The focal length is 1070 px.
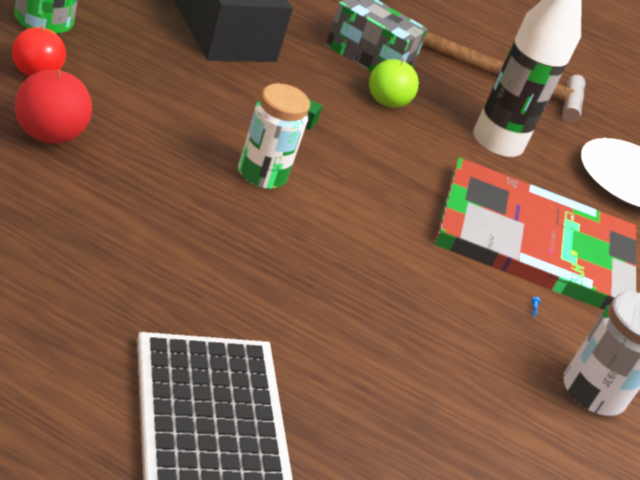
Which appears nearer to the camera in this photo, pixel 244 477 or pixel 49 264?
pixel 244 477

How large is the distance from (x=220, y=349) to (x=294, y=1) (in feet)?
2.543

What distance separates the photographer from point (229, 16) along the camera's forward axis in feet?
4.637

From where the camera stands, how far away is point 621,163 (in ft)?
5.082

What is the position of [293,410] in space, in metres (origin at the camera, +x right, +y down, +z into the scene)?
(-0.025, 0.163, 1.027)

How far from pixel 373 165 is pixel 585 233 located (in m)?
0.281

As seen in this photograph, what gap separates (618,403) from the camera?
1.125 meters

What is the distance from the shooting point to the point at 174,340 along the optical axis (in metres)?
1.028

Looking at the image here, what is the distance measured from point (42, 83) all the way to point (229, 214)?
25.1 cm

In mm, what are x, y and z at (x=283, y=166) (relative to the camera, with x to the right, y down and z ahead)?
(-43, -86, 1252)

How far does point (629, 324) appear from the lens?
1.072m

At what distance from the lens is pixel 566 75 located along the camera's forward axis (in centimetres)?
172.0

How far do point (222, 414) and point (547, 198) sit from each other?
0.602m

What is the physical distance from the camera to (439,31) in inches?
67.33

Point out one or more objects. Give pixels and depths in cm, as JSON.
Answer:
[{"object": "jar", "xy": [274, 136], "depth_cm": 121.9}]

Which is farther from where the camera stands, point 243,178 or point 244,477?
point 243,178

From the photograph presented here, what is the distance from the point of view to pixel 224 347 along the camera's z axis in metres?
1.040
